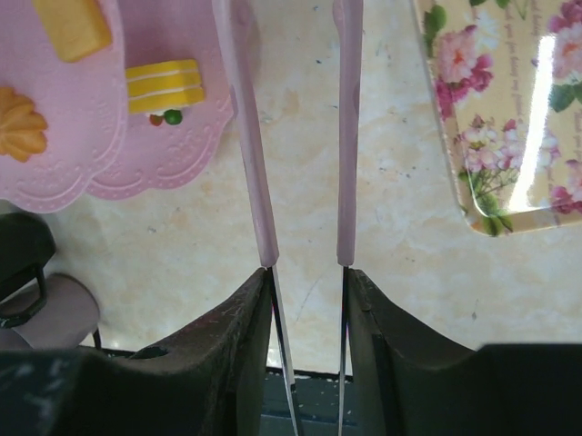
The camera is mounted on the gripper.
Seen from the camera, of pixel (171, 188) and pixel (263, 298) the further one is pixel (171, 188).
Going straight from pixel (86, 106) to pixel (375, 318) covers 22.5 cm.
From where the picture was taken, pixel (227, 334) is about 8.5 cm away.
Measured in 3D, the distance from pixel (263, 298) to pixel (522, 314) is 29.4 cm.
Pixel (227, 334) lies at a distance from pixel (457, 183) of about 25.3 cm.
Pixel (522, 314) sits 31.8 cm from the camera.
The photo places pixel (375, 318) at a depth of 9.3 cm.
Pixel (86, 106) appears at a camera distance of 24.3 cm.
